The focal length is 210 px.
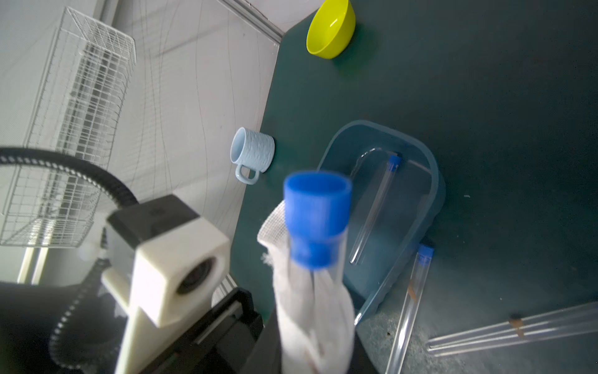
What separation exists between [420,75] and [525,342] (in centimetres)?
30.3

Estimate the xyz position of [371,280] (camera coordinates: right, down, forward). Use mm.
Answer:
(91, 126, 289)

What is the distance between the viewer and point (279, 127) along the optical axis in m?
0.583

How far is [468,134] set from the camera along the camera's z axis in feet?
0.798

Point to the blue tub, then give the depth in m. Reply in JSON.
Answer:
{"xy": [434, 181], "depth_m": 0.200}

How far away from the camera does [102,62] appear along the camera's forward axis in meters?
0.442

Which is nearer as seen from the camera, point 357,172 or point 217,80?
point 357,172

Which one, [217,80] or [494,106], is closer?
[494,106]

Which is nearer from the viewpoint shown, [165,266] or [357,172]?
[165,266]

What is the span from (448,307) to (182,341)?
0.248 m

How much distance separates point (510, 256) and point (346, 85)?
0.347 metres

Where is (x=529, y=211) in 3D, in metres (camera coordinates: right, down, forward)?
(0.208, 0.025, 0.194)

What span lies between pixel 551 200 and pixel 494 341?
5.11 inches

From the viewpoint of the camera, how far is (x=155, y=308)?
3.19 inches

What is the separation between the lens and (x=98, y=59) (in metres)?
0.438

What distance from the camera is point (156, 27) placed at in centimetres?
51.1

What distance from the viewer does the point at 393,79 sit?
0.338 meters

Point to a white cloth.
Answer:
(310, 311)

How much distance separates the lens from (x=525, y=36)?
0.224 m
